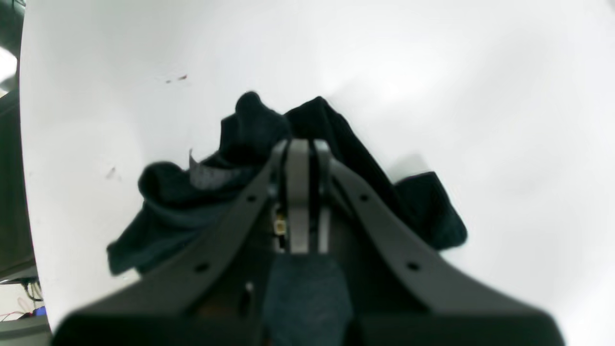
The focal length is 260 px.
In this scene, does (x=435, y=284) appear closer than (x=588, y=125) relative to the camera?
Yes

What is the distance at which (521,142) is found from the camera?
26.3 cm

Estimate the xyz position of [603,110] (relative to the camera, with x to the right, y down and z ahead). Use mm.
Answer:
(302, -64, 264)

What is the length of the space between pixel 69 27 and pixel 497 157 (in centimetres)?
51.0

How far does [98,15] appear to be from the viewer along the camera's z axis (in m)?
0.318

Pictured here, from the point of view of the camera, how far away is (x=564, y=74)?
0.896 feet

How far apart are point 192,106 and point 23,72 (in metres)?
0.220

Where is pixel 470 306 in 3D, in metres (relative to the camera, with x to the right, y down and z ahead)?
(0.029, 0.024, 0.047)

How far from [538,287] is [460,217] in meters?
0.091

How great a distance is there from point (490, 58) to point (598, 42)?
0.120 metres

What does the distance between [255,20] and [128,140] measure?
0.197 metres

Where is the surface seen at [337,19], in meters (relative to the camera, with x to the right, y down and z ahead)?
(0.034, -0.176, 0.301)

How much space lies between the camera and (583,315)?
0.762 feet

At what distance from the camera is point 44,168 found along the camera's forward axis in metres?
0.283

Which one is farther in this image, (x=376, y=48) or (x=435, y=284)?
(x=376, y=48)

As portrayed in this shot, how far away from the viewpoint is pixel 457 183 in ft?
0.848

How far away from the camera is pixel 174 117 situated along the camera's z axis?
286 mm

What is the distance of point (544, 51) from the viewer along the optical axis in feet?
0.916

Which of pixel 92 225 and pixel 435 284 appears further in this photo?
pixel 92 225

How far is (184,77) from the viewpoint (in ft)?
0.969

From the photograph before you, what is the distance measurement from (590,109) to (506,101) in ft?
0.278
